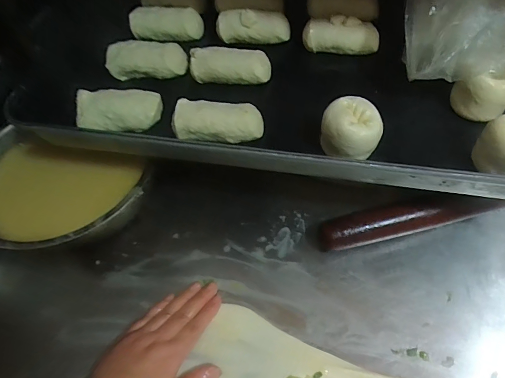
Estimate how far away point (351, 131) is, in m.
0.33
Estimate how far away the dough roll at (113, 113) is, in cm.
39.0
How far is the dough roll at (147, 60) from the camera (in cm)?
42.9
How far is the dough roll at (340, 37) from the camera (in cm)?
43.7
